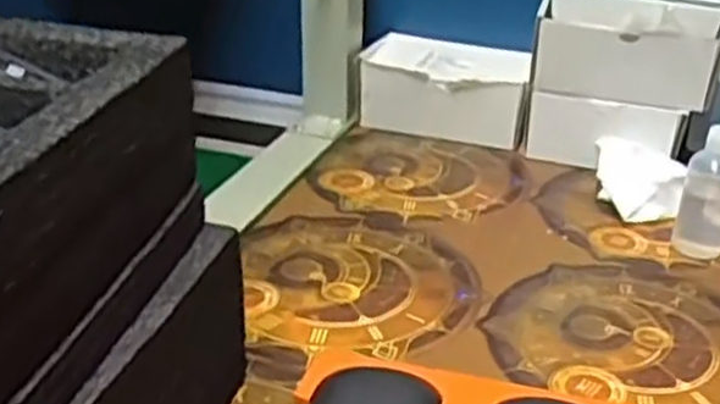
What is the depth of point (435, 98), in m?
0.71
